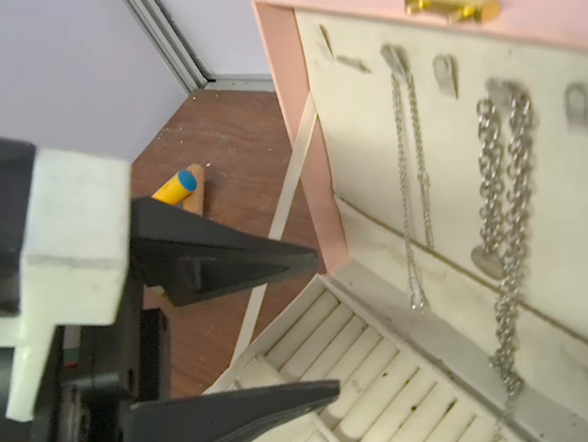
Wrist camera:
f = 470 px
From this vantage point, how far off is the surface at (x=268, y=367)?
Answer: 30.0cm
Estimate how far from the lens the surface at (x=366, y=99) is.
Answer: 21.9cm
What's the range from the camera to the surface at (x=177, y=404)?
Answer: 16.1cm
